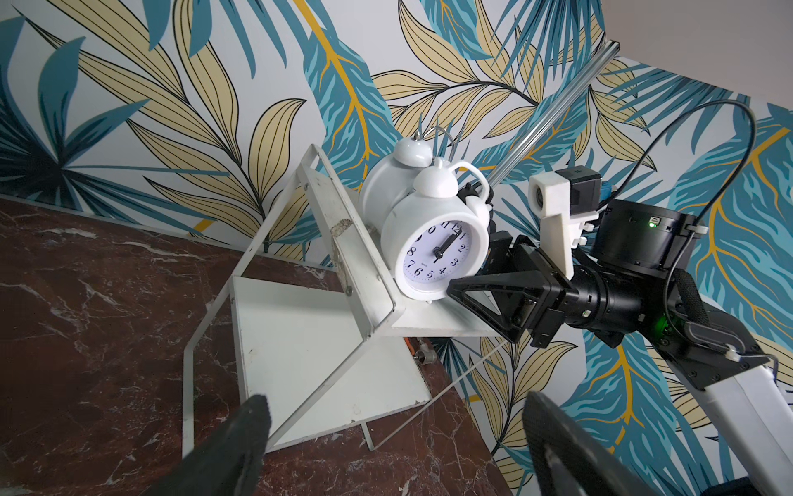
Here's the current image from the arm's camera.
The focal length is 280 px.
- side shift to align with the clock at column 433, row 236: 3.2 centimetres right
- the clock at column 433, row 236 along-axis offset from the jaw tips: 14.9 centimetres
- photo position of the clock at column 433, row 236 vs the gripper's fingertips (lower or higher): higher
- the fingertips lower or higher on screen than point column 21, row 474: higher
